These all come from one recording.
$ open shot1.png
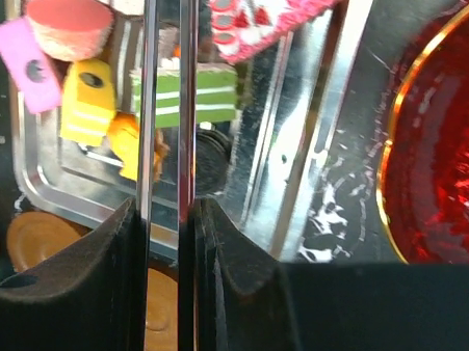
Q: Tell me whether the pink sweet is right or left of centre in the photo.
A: left
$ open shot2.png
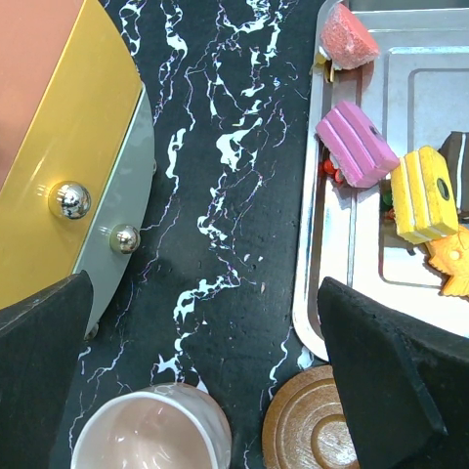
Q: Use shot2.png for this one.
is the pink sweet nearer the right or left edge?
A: right
